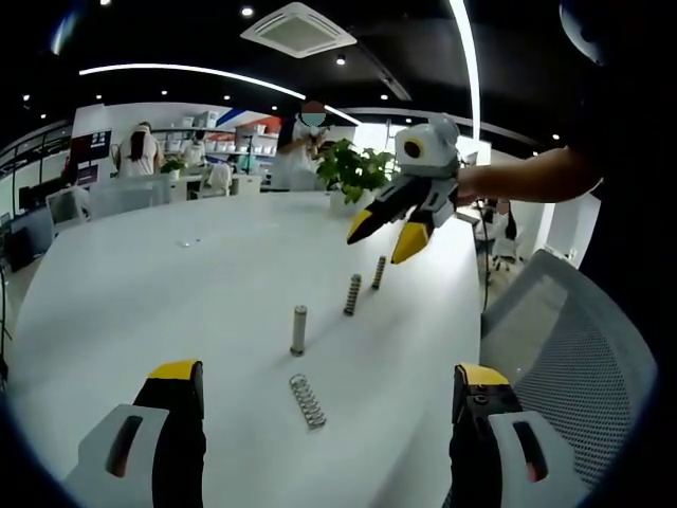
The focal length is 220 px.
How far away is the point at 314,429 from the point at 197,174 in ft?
10.619

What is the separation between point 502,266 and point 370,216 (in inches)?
171.83

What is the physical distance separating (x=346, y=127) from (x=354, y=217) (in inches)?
210.33

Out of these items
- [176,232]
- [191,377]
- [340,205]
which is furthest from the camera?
[340,205]

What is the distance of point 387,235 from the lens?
73.1 centimetres

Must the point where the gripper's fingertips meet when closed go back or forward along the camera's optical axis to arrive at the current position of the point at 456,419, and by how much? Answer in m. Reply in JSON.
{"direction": "back", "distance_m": 0.049}

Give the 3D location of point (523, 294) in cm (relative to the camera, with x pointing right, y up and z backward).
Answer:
(31.5, -5.5, -27.0)

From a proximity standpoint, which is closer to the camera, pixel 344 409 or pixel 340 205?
pixel 344 409

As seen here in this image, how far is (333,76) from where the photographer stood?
3300 millimetres

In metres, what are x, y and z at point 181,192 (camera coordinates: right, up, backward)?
(-1.813, 0.825, -2.114)

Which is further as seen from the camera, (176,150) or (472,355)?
(176,150)

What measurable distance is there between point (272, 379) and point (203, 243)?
1.283ft

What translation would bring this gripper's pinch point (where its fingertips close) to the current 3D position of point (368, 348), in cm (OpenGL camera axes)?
(3.6, -4.1, -12.4)

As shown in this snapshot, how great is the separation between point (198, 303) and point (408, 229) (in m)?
0.279

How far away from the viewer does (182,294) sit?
0.267 metres

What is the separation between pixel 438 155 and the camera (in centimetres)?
21.6

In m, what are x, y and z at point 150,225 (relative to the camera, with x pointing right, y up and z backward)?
(-0.575, 0.111, -0.520)

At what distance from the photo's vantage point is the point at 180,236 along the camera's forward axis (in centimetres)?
46.9

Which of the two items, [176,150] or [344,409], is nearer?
[344,409]

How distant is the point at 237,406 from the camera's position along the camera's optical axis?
0.145 metres

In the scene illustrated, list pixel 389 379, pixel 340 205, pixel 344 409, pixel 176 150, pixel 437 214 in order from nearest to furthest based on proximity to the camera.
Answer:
pixel 344 409 → pixel 389 379 → pixel 437 214 → pixel 340 205 → pixel 176 150

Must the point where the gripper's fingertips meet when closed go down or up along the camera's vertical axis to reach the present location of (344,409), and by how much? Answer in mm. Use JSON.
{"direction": "down", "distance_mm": 69}

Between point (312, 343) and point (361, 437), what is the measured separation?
0.120 metres

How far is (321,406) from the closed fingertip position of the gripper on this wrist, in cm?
8.2

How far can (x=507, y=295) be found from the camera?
0.305m

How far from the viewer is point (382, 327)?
0.918ft

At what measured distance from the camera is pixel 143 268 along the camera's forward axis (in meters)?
0.303
